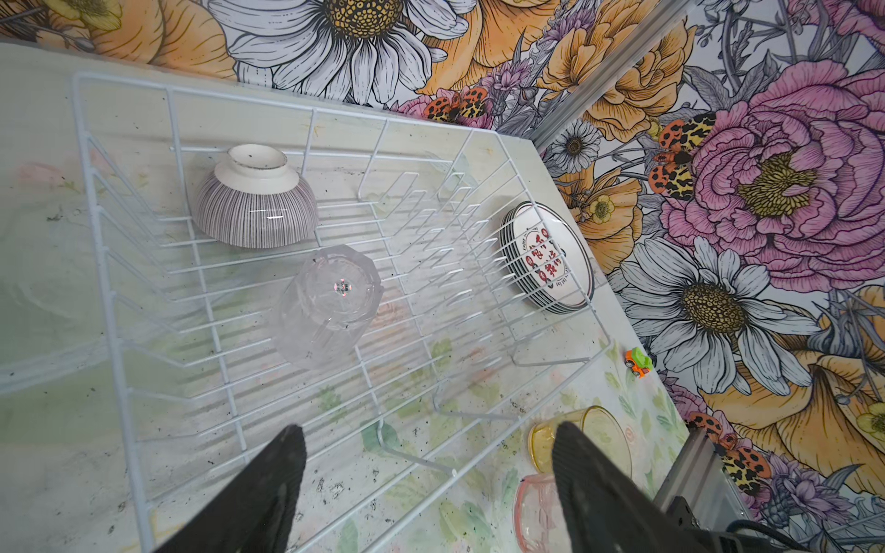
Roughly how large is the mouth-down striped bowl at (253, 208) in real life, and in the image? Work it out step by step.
Real size ≈ 9.4 cm
Opposite edges: (254, 144), (254, 247)
Size in pixels = 247 − 144 = 103 px
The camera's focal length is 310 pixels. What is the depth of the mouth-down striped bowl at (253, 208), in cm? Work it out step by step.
Distance from the camera = focal length × real size / size in pixels = 310 × 9.4 / 103 = 28.3 cm
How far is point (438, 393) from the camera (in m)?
0.37
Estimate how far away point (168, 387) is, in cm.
25.1
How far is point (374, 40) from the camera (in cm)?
45.5
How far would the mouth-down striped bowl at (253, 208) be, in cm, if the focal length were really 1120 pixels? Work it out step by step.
Distance from the camera = focal length × real size / size in pixels = 1120 × 9.4 / 103 = 102.2 cm
